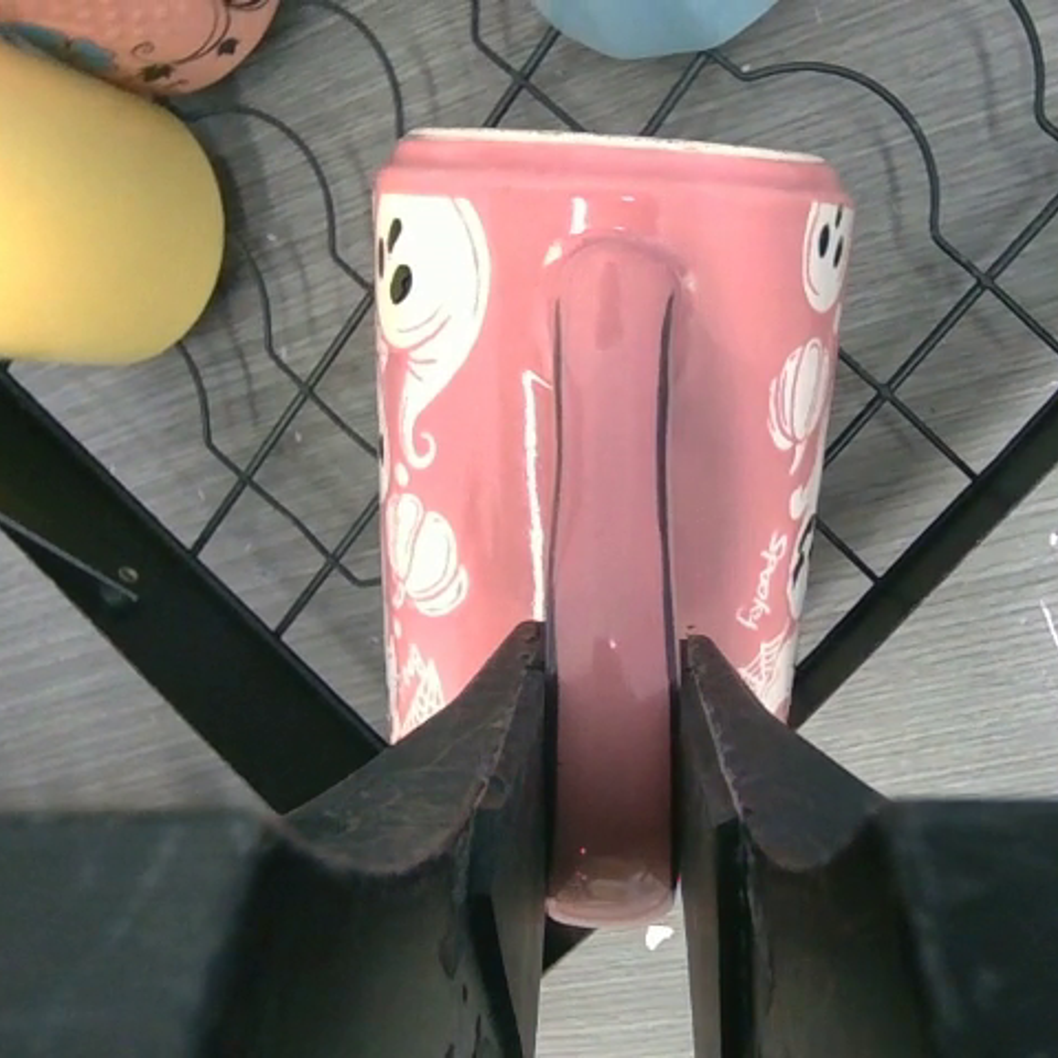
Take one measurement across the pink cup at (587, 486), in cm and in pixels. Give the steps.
Physical span ≈ 10.9 cm
Endpoints: (549, 910), (619, 140)
Span in pixels = √((619 - 549)² + (910 - 140)²) = 773 px
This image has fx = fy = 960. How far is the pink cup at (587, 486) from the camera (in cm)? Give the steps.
Depth = focal length × physical span / span in pixels = 960 × 10.9 / 773 = 13.5 cm
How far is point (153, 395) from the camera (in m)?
0.303
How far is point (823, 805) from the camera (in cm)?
8.1
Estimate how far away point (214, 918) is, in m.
0.035
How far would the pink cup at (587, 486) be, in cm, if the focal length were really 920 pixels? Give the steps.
Depth = focal length × physical span / span in pixels = 920 × 10.9 / 773 = 13.0 cm
